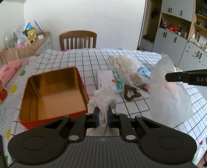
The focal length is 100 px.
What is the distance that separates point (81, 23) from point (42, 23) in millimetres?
507

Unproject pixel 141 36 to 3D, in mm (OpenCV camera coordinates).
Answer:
(1295, -1648, 2732)

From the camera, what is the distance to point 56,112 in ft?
0.848

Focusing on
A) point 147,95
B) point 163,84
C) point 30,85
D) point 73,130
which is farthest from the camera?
point 147,95

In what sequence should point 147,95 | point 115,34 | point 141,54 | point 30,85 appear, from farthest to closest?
point 115,34
point 141,54
point 147,95
point 30,85

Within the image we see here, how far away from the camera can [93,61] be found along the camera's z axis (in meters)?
0.475

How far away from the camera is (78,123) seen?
0.079 metres

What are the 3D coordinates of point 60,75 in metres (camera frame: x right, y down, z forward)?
(-0.148, -0.038, 0.314)

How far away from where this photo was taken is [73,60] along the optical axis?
47.6 centimetres

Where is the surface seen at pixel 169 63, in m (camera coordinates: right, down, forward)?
(0.138, -0.046, 0.160)

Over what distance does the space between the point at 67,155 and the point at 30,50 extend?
73.2cm

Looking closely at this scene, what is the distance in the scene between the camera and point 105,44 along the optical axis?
1.277m

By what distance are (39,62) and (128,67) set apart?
44.9 centimetres

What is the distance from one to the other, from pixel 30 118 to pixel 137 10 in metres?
1.576

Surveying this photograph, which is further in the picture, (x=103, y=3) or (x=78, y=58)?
(x=103, y=3)

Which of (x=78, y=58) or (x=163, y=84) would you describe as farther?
(x=78, y=58)

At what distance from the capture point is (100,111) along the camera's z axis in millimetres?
129

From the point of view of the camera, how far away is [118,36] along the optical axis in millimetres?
1231

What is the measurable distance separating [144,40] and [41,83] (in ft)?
10.572

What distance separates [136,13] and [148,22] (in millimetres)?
2028

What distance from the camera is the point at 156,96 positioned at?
0.174 m

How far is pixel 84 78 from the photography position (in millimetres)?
373
